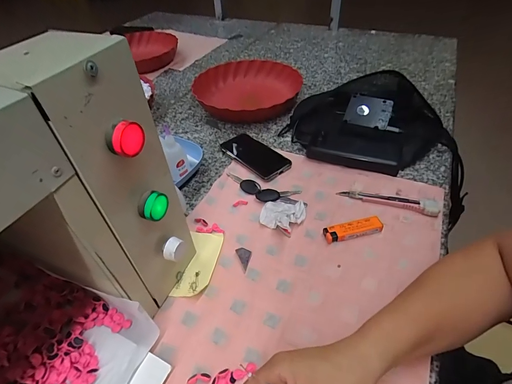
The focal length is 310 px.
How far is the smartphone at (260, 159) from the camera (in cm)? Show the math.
Edges: (231, 138), (282, 173)
Real size across the view ≈ 11.5 cm
Apparent size = √((282 − 231)² + (173 − 138)²) = 62 px
Distance from the camera = focal length × real size ÷ apparent size = 310 × 11.5 ÷ 62 = 57.5 cm
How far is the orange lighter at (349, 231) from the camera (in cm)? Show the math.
Edges: (324, 236), (381, 223)
Real size across the view ≈ 8.3 cm
Apparent size = √((381 − 324)² + (236 − 223)²) = 58 px
Distance from the camera = focal length × real size ÷ apparent size = 310 × 8.3 ÷ 58 = 44.4 cm
